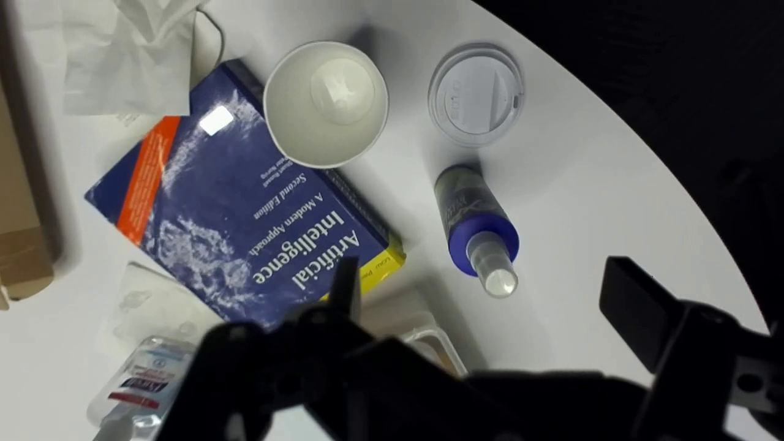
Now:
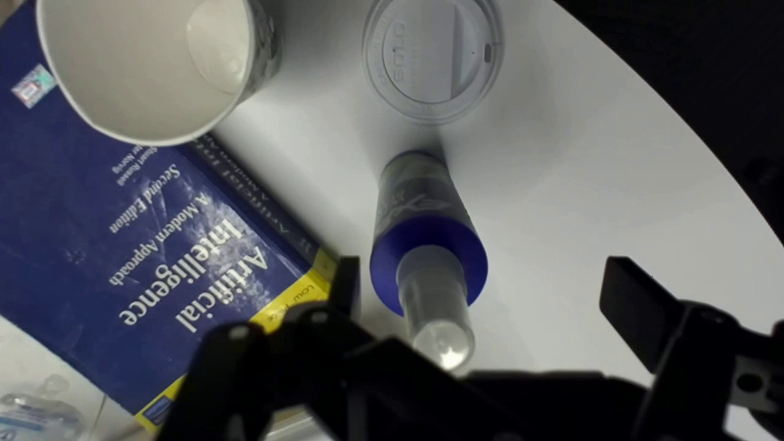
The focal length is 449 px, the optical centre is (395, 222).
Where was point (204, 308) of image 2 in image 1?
[313, 272]
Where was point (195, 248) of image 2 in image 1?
[310, 230]
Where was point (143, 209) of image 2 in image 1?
[278, 203]
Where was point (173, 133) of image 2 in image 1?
[328, 160]
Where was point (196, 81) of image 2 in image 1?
[318, 117]
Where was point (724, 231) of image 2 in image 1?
[680, 225]
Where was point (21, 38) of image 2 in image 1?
[211, 90]
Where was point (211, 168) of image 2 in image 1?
[326, 176]
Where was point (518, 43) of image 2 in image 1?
[536, 93]
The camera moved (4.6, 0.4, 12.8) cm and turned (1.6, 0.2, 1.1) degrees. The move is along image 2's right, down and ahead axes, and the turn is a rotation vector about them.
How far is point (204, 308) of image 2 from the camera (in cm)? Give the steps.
In image 1: (313, 272)
Lens distortion: small
Corrected for the turn = (313, 272) rotated by (-1.6, -0.2, -1.1) degrees = (312, 286)
Disparity in x = 312 − 204 = 108 px
Pixels from centre = 312 − 395 = -83 px
Depth = (focal length × move right − pixels from centre × move ahead) ÷ disparity = (449 × 4.6 − (-83) × 12.8) ÷ 108 = (2065.4 − (-1062.4)) ÷ 108 = 3127.8 ÷ 108 = 29.0 cm
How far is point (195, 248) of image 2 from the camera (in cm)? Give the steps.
In image 1: (310, 230)
Lens distortion: small
Corrected for the turn = (310, 230) rotated by (-1.6, -0.2, -1.1) degrees = (309, 244)
Disparity in x = 309 − 195 = 114 px
Pixels from centre = 309 − 395 = -86 px
Depth = (focal length × move right − pixels from centre × move ahead) ÷ disparity = (449 × 4.6 − (-86) × 12.8) ÷ 114 = (2065.4 − (-1100.8)) ÷ 114 = 3166.2 ÷ 114 = 27.8 cm
